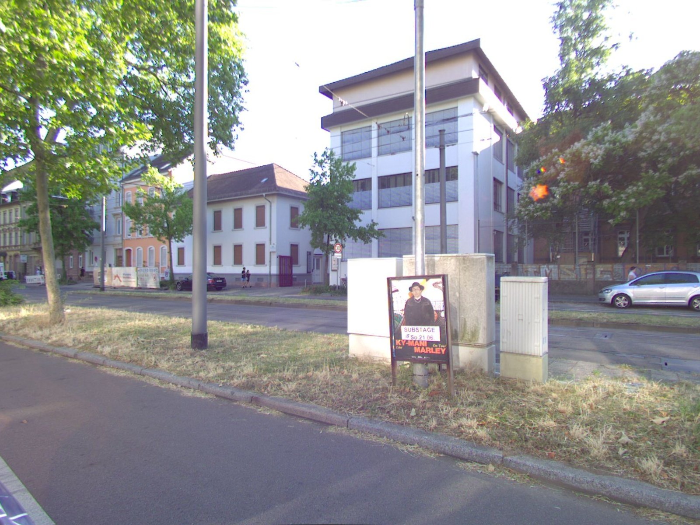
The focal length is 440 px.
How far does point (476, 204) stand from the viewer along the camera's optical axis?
28.1 metres

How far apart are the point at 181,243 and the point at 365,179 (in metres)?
17.3

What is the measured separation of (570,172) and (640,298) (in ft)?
22.4

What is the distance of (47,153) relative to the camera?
33.8ft

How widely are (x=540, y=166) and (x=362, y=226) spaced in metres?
12.5

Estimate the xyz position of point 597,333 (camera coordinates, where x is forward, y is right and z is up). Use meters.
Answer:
(10.93, 6.01, -1.68)

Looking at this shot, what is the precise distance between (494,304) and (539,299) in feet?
1.77

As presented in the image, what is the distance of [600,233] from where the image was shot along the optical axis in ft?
133

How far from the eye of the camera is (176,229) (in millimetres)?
39421

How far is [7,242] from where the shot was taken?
69.1 meters

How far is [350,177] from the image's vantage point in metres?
27.9

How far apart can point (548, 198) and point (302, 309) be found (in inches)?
692

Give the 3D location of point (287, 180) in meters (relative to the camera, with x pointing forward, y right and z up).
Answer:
(42.07, -6.07, 7.77)

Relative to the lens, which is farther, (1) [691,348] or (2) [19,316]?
(2) [19,316]

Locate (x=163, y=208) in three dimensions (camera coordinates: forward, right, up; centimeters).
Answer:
(3885, -1692, 475)

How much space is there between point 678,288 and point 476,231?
38.1ft

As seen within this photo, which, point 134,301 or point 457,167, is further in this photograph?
point 457,167

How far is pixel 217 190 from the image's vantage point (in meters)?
43.3

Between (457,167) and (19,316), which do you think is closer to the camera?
(19,316)

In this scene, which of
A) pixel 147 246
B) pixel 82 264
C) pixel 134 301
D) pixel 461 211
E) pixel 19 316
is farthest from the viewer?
pixel 82 264

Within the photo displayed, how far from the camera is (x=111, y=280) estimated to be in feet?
130

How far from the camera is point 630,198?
2160 centimetres

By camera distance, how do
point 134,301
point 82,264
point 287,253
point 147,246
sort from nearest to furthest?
point 134,301 < point 287,253 < point 147,246 < point 82,264
